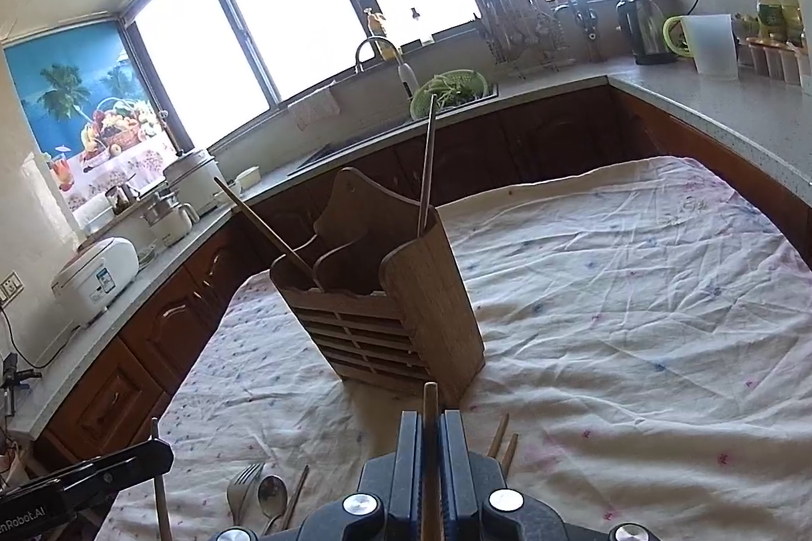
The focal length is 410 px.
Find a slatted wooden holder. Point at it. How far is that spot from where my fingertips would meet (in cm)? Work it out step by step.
Where the fingertips would meet: at (428, 429), depth ≈ 12.9 cm
Slatted wooden holder: at (384, 308), depth ≈ 27.6 cm
Forward = object depth - fingertip depth = 27.6 - 12.9 = 14.7 cm
Right of the fingertips ≈ -2.8 cm
Down from the fingertips ≈ -4.2 cm
Total distance = √(forward² + right² + down²) = √(14.7² + (-2.8)² + (-4.2)²) = 15.5 cm
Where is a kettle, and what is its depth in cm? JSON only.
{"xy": [641, 19], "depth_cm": 88.1}
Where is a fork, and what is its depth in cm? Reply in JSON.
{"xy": [240, 486], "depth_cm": 32.1}
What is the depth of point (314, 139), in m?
1.794
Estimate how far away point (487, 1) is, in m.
1.196
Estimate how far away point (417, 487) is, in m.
0.088
